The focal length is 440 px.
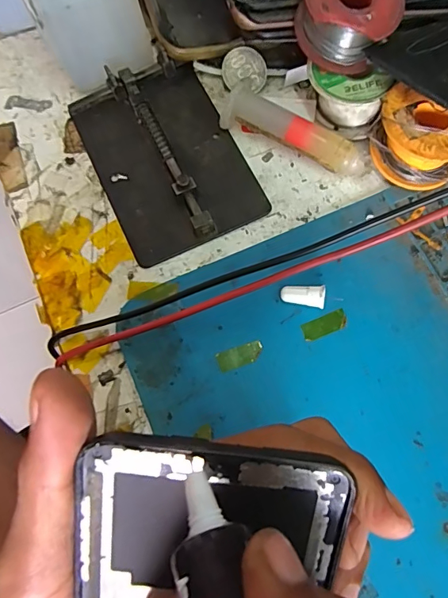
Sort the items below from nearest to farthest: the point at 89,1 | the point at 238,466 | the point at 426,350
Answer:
the point at 238,466 < the point at 426,350 < the point at 89,1

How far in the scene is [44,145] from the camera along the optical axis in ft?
0.92

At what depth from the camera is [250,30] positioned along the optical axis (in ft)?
0.84

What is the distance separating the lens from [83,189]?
0.27 metres

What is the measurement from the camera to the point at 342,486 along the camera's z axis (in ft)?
0.37

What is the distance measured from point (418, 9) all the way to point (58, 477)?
303 millimetres

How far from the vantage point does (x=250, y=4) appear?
25.1cm

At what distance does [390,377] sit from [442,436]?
0.04 m

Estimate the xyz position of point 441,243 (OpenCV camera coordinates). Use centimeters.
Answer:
(12.2, -3.0, 23.1)

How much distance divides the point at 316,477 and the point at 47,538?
72mm

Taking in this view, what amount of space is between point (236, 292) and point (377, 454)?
103mm

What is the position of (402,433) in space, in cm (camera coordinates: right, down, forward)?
(8.8, 6.6, 20.2)

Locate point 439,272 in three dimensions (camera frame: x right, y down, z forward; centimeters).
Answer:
(11.9, -1.4, 22.7)

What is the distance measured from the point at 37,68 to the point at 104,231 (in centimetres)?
12.5

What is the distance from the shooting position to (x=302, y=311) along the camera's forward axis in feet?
0.74

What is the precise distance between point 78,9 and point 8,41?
0.10m

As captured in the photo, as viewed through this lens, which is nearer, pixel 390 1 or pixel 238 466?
pixel 238 466

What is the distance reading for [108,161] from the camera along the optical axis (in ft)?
0.89

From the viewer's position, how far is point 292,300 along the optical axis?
0.23 meters

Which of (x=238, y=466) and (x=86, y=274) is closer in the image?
(x=238, y=466)

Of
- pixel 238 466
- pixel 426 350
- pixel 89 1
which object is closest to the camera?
pixel 238 466

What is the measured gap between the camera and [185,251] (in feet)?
0.81
